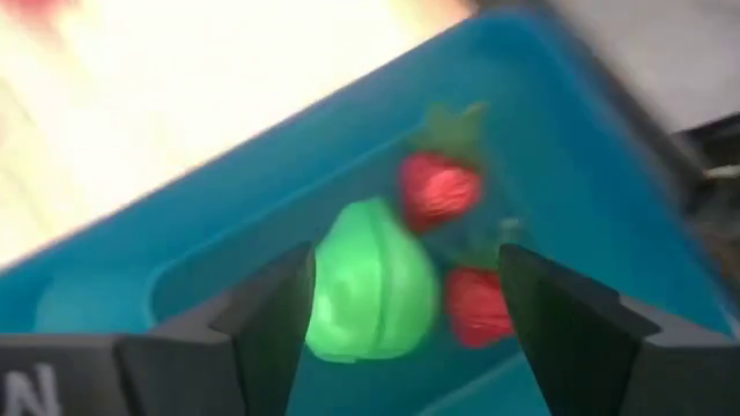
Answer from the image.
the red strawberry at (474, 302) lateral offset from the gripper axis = 1.2 inches to the right
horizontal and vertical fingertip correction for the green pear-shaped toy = 0.3 inches to the left / 0.6 inches down
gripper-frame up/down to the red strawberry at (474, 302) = 1.1 inches down
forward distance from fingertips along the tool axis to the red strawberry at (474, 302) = 0.9 inches
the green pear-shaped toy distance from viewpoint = 4.9 inches
